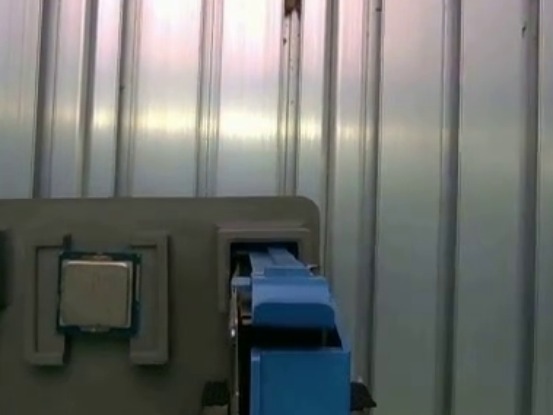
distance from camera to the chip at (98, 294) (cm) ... 25.8
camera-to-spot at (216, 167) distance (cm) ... 28.3
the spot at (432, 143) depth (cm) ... 29.0
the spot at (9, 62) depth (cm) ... 27.6
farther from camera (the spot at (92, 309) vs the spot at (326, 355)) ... spot at (92, 309)
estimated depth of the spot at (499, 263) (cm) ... 29.3
